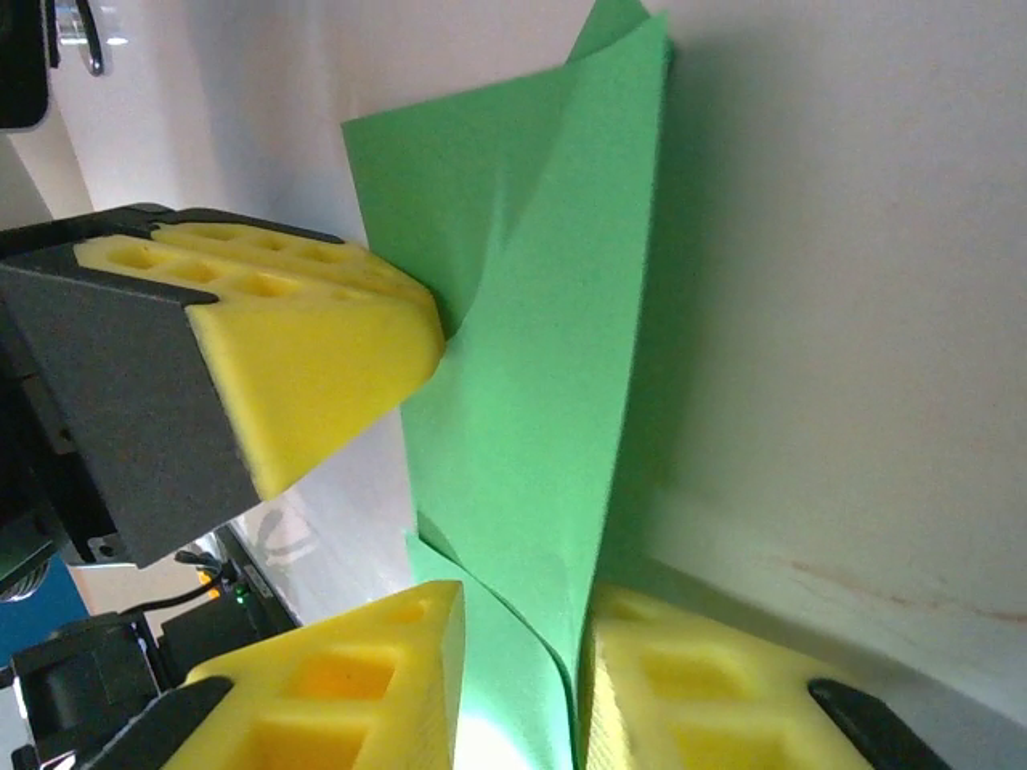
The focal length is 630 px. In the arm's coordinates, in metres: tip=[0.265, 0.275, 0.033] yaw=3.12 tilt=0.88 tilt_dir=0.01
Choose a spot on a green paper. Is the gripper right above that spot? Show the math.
Green paper: at (515, 722)
Going straight down, the gripper lands at: (619, 546)
Error right in the image ≈ -0.022 m
Error up in the image ≈ -0.069 m
Image right, in the arm's axes = (cos(yaw), sin(yaw)) = (cos(3.12), sin(3.12)) = (-1.000, 0.022)
Image up, in the arm's axes = (-sin(yaw), cos(yaw)) = (-0.022, -1.000)
Move = error right * image right + error up * image up = -0.022 * (-1.000, 0.022) + (-0.069) * (-0.022, -1.000) = (0.024, 0.069) m
Target = tip + move = (0.265, 0.275) + (0.024, 0.069) = (0.289, 0.344) m
Distance to move = sqrt(0.024^2 + 0.069^2) = 0.073 m
Lined up (within 0.02 m)? 0.073 >= 0.02, so no
